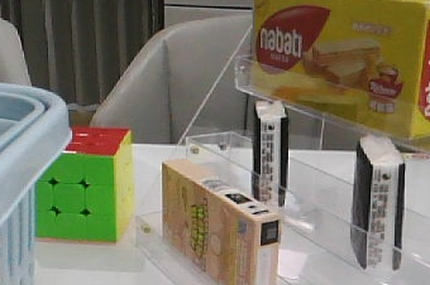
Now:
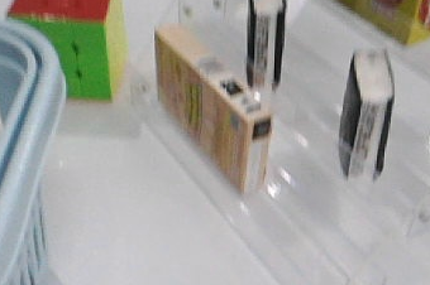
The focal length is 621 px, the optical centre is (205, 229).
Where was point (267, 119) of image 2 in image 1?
[275, 221]
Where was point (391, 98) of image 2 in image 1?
[402, 166]
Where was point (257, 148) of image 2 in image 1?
[266, 255]
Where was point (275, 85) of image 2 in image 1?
[281, 198]
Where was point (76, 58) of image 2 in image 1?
[84, 193]
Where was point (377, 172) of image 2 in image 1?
[398, 258]
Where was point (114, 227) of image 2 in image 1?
out of view
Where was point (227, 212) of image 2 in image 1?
out of view
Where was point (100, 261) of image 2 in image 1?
out of view
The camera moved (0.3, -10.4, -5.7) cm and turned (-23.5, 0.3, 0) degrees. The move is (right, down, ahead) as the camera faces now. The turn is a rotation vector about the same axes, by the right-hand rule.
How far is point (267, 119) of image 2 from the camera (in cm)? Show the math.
In image 1: (275, 221)
Lens distortion: small
Without the rotation = (275, 221) rotated by (23.5, -0.3, 0) degrees = (278, -50)
Disparity in y = -50 - 119 = -169 px
Pixels from centre = -50 - 229 = -279 px
Depth = (focal length * move down - pixels from centre * move ahead) / disparity = (621 * (-10.4) - (-279) * (-5.7)) / (-169) = (-6458.4 - 1590.3) / (-169) = -8048.7 / (-169) = 47.6 cm
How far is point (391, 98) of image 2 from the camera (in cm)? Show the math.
In image 1: (402, 166)
Lens distortion: small
Without the rotation = (402, 166) rotated by (23.5, -0.3, 0) degrees = (426, -119)
Disparity in y = -119 - 98 = -217 px
Pixels from centre = -119 - 229 = -348 px
Depth = (focal length * move down - pixels from centre * move ahead) / disparity = (621 * (-10.4) - (-348) * (-5.7)) / (-217) = (-6458.4 - 1983.6) / (-217) = -8442 / (-217) = 38.9 cm
